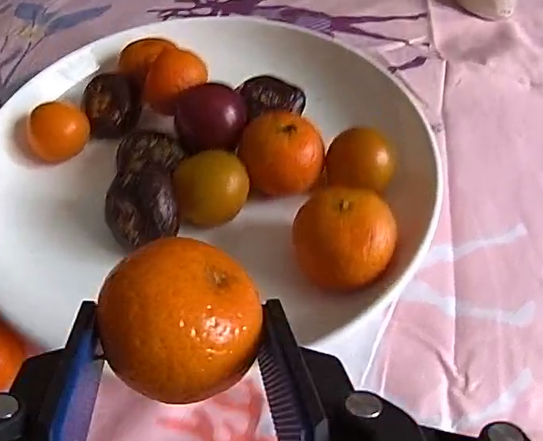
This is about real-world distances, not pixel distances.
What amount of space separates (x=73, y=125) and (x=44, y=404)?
20.9 centimetres

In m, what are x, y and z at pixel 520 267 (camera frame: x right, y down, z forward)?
(0.131, 0.025, 0.229)

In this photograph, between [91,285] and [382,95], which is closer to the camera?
[91,285]

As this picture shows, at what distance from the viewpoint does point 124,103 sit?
26.5 centimetres

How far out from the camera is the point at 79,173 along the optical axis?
0.262 metres

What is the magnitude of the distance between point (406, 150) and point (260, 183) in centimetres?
8.1

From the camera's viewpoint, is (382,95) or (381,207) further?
(382,95)

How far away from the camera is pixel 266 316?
0.376ft

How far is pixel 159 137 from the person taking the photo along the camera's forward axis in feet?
0.807

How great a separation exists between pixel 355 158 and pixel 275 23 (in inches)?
5.34

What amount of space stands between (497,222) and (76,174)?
0.782ft

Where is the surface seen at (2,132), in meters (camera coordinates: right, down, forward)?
(-0.158, -0.052, 0.252)

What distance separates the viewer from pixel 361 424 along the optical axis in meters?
0.075

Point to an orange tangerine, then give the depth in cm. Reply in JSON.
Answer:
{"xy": [181, 318], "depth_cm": 10.2}

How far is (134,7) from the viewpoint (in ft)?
1.295

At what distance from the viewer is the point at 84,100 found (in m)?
0.270

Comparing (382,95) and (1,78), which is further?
(1,78)
